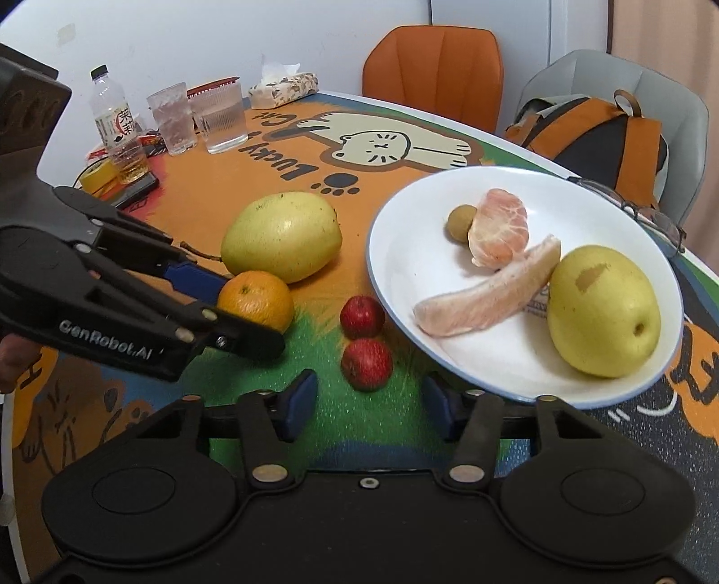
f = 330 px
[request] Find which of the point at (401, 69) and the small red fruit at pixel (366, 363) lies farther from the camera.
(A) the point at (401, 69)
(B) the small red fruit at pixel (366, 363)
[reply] A
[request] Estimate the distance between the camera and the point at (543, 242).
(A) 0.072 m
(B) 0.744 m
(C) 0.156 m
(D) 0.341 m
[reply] C
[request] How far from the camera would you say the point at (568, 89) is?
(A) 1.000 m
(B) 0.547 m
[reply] B
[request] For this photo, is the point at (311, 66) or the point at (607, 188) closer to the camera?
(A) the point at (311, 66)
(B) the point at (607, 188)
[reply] B
